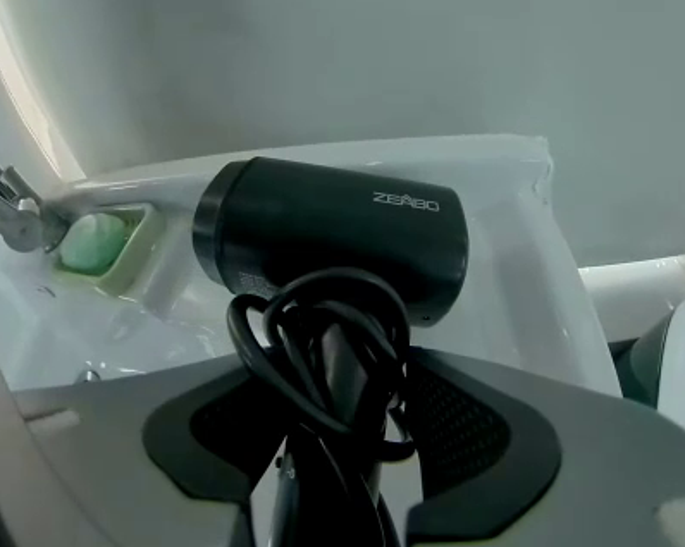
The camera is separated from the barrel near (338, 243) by 0.120 m.
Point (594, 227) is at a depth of 0.352 m.
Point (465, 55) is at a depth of 0.193 m.
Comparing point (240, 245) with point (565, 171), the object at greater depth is point (565, 171).
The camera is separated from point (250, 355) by 0.088 m.
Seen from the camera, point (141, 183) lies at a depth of 0.187 m.
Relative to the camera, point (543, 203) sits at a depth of 0.160 m.
